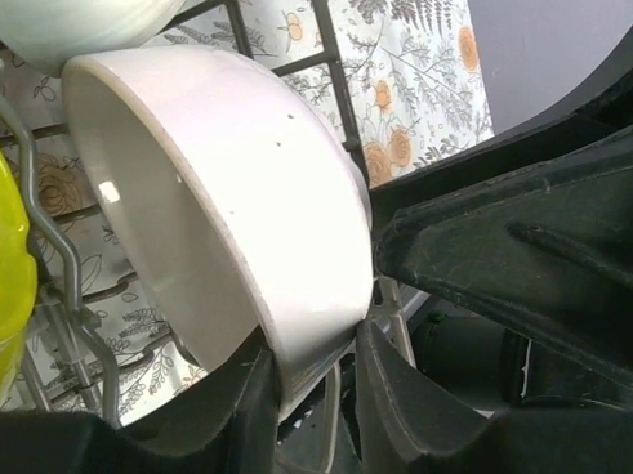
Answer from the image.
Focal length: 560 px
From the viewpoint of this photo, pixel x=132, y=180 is 189 mm away.
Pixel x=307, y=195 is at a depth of 124 mm.
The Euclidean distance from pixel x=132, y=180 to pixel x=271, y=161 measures 86 mm.
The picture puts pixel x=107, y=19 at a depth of 127 mm.
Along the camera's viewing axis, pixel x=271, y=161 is 121 mm out.
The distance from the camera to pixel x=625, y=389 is 291 mm.
